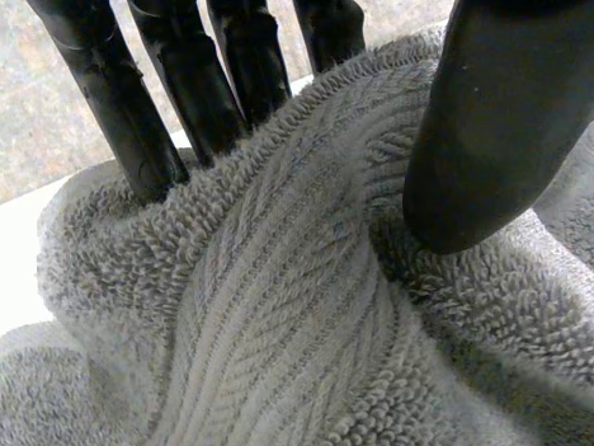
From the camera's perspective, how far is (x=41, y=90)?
0.609 m

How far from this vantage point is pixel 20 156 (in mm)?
632

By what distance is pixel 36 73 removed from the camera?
60.0 centimetres

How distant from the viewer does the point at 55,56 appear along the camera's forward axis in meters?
0.599

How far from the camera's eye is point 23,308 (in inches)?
15.50

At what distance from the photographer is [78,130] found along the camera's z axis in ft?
2.101

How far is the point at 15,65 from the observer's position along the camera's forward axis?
58.9 centimetres

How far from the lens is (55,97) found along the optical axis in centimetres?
61.6
